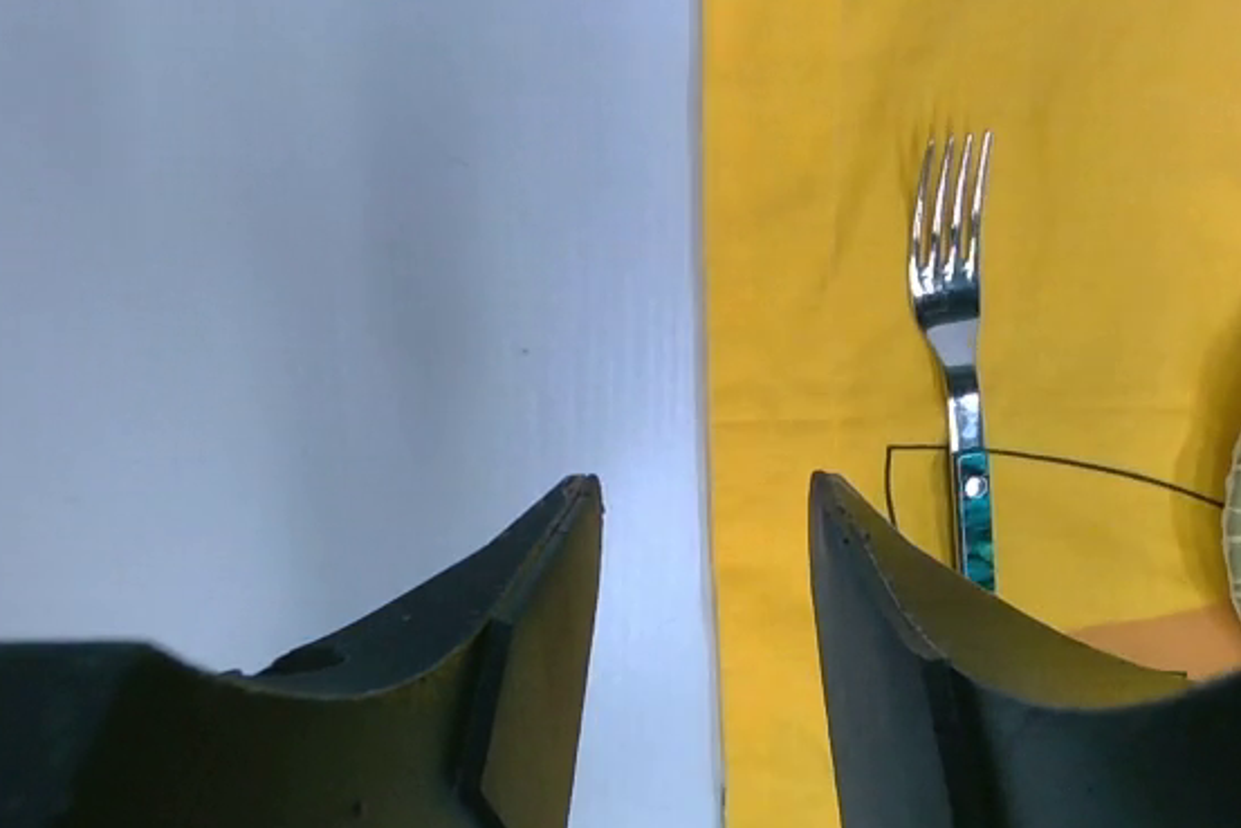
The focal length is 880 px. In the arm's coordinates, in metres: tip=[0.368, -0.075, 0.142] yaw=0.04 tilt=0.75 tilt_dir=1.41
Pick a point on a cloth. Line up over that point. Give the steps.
Cloth: pixel (1165, 23)
Spot straight below the gripper: (633, 394)
Error right in the picture: about 0.173 m
Error up in the picture: about 0.115 m
Picture right, in the arm's axes = (cos(yaw), sin(yaw)) = (cos(0.04), sin(0.04)) = (0.999, 0.040)
Picture up, in the arm's axes = (-sin(yaw), cos(yaw)) = (-0.040, 0.999)
Move = error right * picture right + error up * picture up = 0.173 * (0.999, 0.040) + 0.115 * (-0.040, 0.999) = (0.168, 0.122) m
New position = tip + move = (0.368, -0.075) + (0.168, 0.122) = (0.536, 0.047) m
Length of the move = sqrt(0.168^2 + 0.122^2) = 0.208 m
Lined up already (within 0.02 m)? 0.208 >= 0.02, so no
